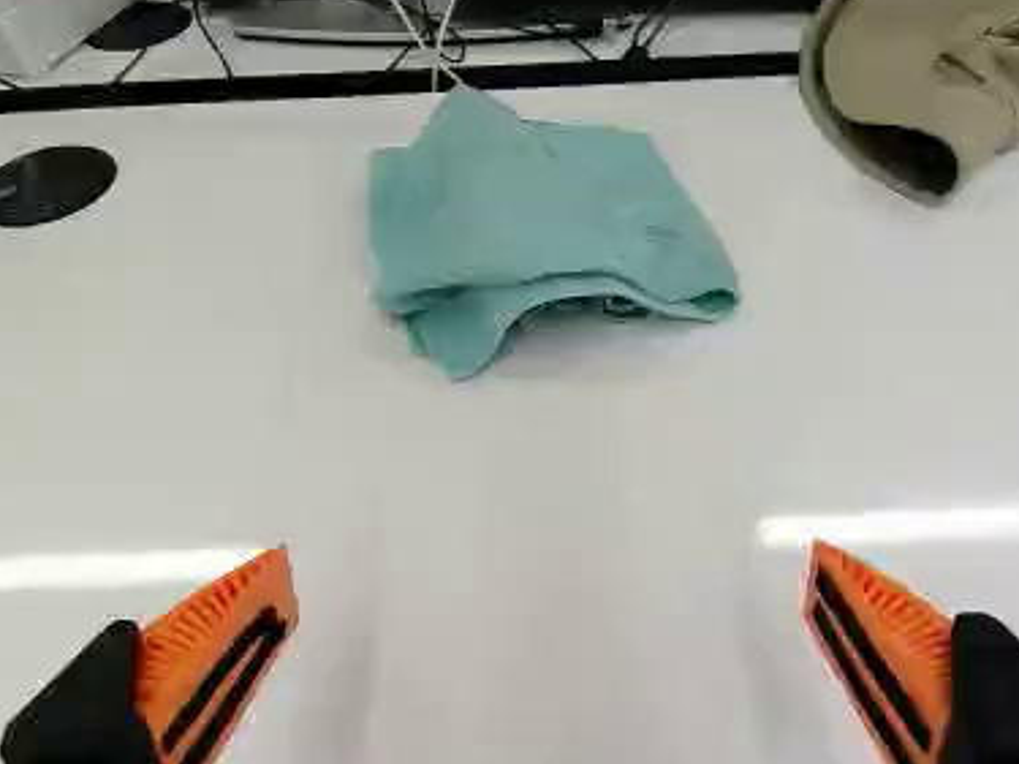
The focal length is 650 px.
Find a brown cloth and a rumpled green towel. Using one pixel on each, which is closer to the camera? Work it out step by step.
Brown cloth: pixel (952, 53), depth ≈ 47.2 cm
Rumpled green towel: pixel (539, 227), depth ≈ 33.8 cm
Comparison: 33.8 < 47.2
Answer: rumpled green towel
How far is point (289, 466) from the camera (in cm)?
30.4
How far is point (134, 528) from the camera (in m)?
0.284
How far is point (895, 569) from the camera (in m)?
0.274
